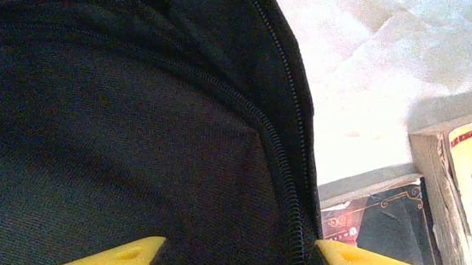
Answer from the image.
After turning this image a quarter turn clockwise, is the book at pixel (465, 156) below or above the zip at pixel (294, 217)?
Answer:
below
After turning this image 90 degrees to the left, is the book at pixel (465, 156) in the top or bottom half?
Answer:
top
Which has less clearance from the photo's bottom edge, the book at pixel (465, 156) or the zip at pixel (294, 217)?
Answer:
the zip
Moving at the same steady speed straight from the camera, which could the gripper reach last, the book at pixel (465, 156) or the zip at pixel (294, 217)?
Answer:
the book
